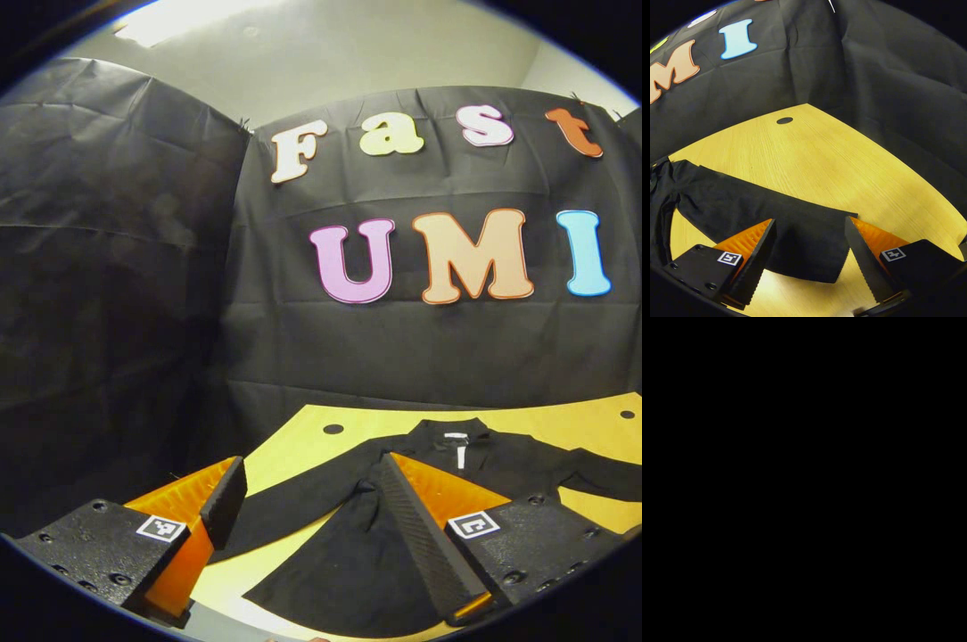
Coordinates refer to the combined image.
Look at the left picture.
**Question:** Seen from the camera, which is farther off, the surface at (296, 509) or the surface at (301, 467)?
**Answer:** the surface at (301, 467)

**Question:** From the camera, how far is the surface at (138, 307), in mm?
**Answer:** 625mm

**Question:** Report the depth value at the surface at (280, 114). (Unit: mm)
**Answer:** 995mm

